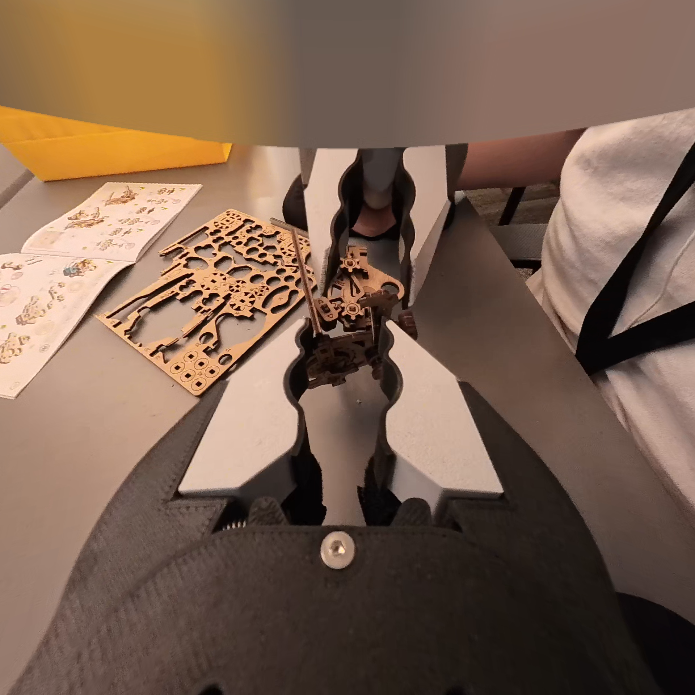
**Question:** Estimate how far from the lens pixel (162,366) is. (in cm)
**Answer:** Approximately 21.5 cm.

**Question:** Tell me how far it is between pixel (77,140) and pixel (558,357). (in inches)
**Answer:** Around 23.1 in.

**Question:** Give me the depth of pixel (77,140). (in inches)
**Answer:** I'd say 14.6 in.

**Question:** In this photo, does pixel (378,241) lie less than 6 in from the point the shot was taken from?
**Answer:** No.

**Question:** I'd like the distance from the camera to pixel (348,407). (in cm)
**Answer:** Its depth is about 19.5 cm.

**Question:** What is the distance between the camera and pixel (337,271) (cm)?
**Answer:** Estimated at 16.3 cm.

